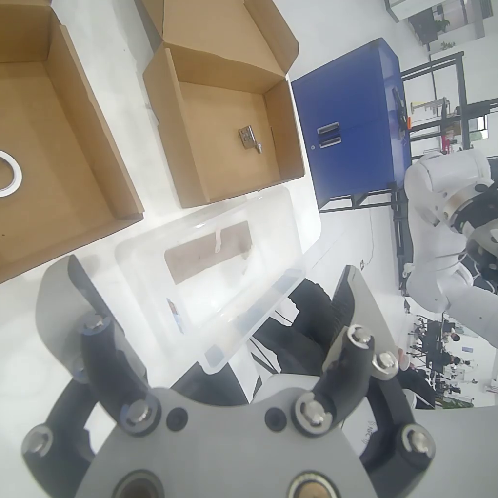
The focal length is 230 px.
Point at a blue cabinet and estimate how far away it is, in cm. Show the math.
Position in the image: (351, 117)
Endpoints: (341, 56), (371, 192)
Span in the image = √((371 − 341)² + (192 − 56)²) = 139 px
True span ≈ 64.3 cm
Depth = focal length × true span ÷ span in the image = 230 × 64.3 ÷ 139 = 106.4 cm
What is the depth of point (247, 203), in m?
0.510
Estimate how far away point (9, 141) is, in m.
0.235
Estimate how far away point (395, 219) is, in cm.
398.8
